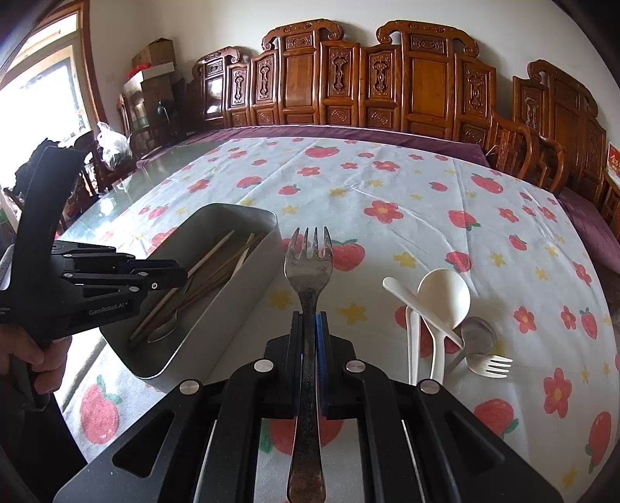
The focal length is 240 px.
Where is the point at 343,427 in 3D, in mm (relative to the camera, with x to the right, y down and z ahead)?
(26, 123, 144)

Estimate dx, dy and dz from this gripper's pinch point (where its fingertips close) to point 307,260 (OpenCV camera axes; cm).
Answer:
(-0.2, -3.7, 1.6)

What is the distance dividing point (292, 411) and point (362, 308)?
0.160 metres

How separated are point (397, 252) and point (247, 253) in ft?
0.581

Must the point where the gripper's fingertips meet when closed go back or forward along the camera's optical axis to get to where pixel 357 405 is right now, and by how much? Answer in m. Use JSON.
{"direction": "back", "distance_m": 0.063}

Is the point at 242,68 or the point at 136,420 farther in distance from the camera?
the point at 242,68

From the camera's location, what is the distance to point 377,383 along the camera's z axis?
69 mm

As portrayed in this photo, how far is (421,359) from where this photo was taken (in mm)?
174

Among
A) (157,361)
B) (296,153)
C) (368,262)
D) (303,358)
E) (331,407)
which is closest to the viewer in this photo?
(331,407)

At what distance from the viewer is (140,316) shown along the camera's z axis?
217mm

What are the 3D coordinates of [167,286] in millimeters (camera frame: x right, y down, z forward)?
(-118, 21, 174)

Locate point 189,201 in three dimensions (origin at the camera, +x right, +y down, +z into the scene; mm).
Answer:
(-233, -118, 416)

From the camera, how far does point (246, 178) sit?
449 millimetres

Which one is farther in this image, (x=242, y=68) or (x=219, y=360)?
(x=242, y=68)

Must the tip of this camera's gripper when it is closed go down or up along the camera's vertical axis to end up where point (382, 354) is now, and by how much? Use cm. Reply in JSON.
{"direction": "down", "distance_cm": 4.2}

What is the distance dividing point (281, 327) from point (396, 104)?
1180 millimetres

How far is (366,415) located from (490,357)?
18.3 centimetres

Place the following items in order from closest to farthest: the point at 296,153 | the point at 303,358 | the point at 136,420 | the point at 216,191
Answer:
1. the point at 303,358
2. the point at 136,420
3. the point at 216,191
4. the point at 296,153

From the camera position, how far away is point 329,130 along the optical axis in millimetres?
1014

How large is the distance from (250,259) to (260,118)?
1.423 m

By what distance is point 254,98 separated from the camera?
1.225m

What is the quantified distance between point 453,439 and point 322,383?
4.8 cm

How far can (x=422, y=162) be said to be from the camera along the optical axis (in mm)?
443

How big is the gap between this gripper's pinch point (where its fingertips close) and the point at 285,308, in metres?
0.101

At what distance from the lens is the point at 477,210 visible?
0.311 m

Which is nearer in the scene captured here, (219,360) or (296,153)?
(219,360)

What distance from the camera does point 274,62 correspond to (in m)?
1.048
